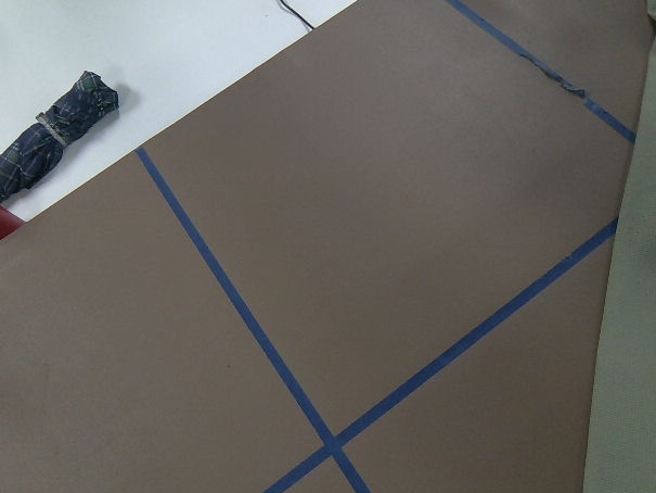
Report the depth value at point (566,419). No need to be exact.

Around 40 cm

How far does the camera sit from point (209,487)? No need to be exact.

Around 43 cm

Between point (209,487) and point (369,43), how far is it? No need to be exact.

Around 50 cm

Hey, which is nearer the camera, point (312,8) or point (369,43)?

Point (369,43)

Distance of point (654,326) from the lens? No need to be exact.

Around 42 cm

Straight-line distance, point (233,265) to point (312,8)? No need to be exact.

Around 48 cm

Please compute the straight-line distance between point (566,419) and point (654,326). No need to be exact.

Around 11 cm

